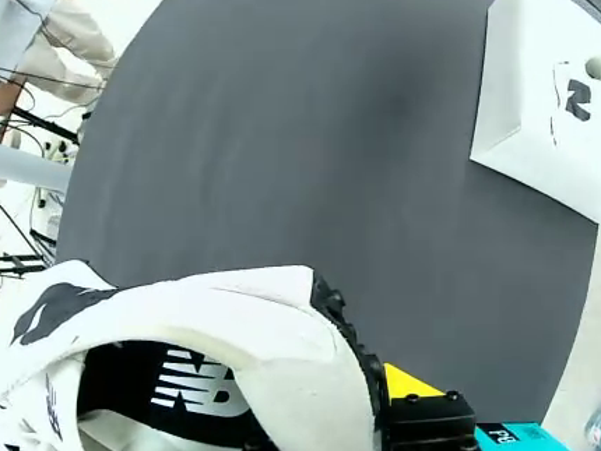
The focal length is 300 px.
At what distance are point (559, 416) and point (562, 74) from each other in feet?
2.26

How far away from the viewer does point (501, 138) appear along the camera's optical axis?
27.5 centimetres

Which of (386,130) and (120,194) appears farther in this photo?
(120,194)

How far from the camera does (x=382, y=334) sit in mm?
360

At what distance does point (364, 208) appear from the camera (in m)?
0.38

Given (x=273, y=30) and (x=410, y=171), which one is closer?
(x=410, y=171)

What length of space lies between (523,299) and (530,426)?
251 millimetres

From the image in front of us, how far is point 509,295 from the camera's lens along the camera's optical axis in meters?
0.34

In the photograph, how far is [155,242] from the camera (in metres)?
0.40

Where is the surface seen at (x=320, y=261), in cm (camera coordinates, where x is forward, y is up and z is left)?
(37.5, -4.7, -2.6)

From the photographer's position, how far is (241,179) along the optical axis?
0.39m

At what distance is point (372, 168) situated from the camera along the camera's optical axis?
14.92 inches

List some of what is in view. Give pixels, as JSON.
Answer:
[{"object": "heel collar", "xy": [316, 377]}]

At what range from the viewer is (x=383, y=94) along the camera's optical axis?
15.23 inches

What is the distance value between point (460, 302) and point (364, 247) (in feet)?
0.52

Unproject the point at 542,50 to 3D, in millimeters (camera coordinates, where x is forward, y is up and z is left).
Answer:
(344, 365, -429)

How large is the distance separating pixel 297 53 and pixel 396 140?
0.21 meters
